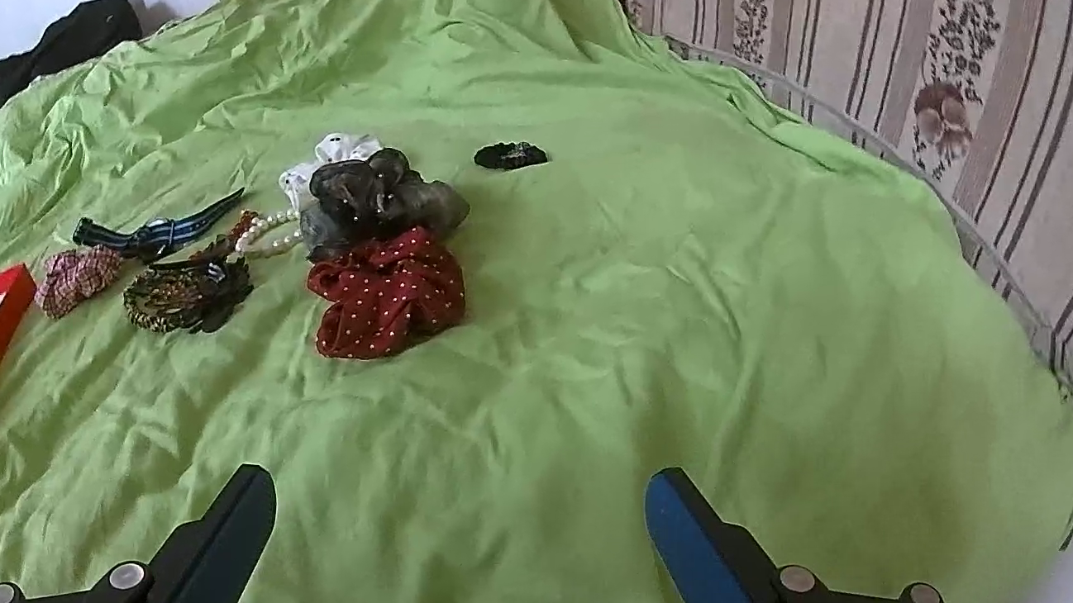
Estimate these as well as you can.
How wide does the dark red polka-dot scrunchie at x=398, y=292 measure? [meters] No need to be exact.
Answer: Roughly 0.07 meters.
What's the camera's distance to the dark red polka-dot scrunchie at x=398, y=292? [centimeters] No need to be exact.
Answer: Roughly 23 centimeters.
